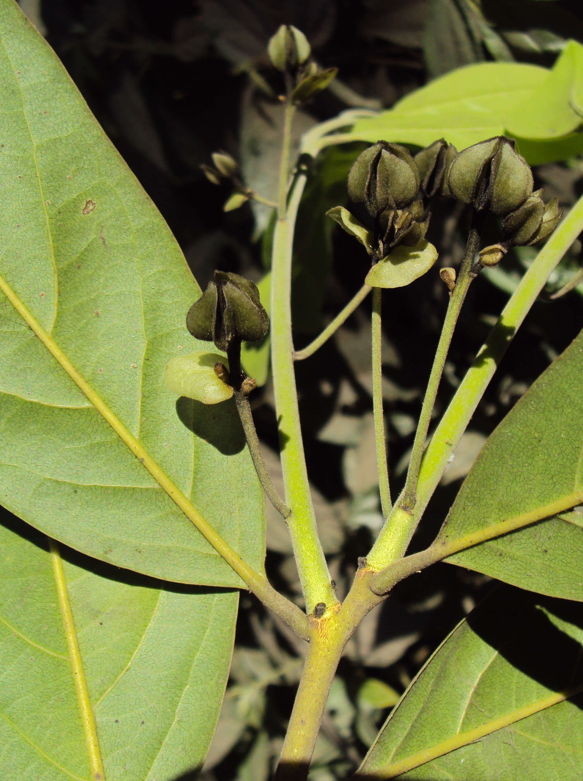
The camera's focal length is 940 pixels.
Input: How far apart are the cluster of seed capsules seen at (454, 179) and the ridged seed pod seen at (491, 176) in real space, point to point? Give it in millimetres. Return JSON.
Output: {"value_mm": 5}
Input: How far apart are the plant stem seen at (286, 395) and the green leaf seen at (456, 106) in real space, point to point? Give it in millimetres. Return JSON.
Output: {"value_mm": 70}
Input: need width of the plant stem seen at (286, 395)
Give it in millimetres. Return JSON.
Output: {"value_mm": 3}
